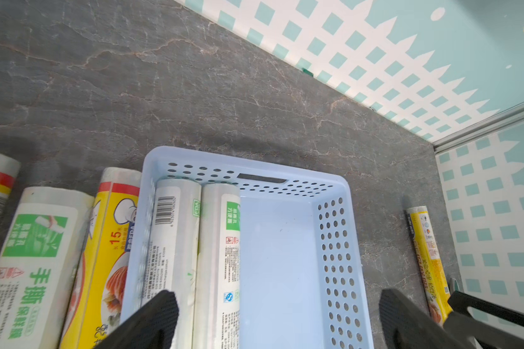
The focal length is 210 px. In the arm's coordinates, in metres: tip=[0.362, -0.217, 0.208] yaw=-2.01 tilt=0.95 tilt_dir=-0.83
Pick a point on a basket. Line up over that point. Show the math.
Basket: pixel (305, 335)
Where the gripper would land: (205, 287)
Gap right in the image ≈ 0.150 m
Gap up in the image ≈ -0.062 m
Image right, in the arm's axes = (cos(yaw), sin(yaw)) = (cos(-2.01), sin(-2.01)) = (-0.425, -0.905)
Image up, in the arm's axes = (-sin(yaw), cos(yaw)) = (0.905, -0.425)
Move = gap right · image right + gap up · image up = 0.150 · (-0.425, -0.905) + (-0.062) · (0.905, -0.425) = (-0.120, -0.109) m
Goal = tip + move = (0.362, -0.217) + (-0.120, -0.109) = (0.242, -0.326) m
Distance to move = √((-0.120)² + (-0.109)²) = 0.162 m
Lined up to begin with (within 0.02 m)? 0.162 ≥ 0.02, so no
